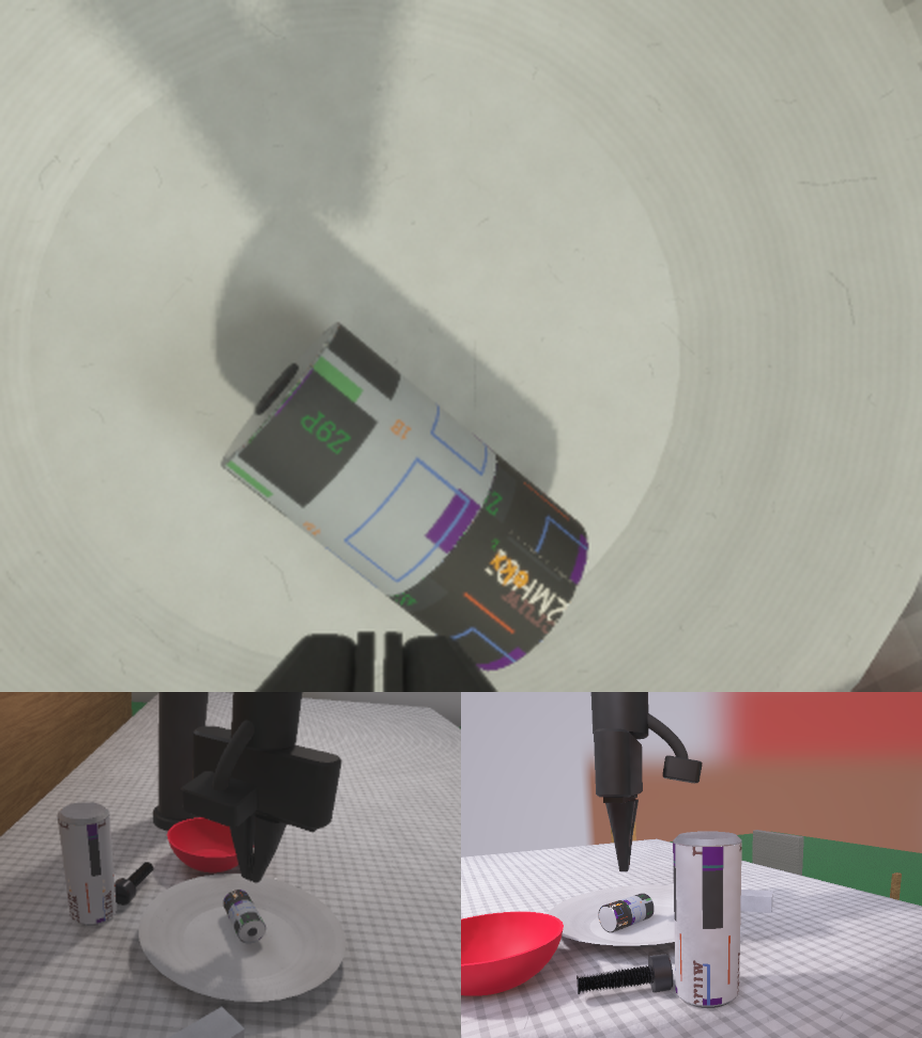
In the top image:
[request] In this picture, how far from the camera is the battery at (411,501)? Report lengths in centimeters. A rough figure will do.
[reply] 15 cm
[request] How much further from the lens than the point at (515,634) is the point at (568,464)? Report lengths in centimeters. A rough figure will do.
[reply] 3 cm
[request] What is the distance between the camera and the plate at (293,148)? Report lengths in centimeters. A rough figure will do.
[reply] 16 cm
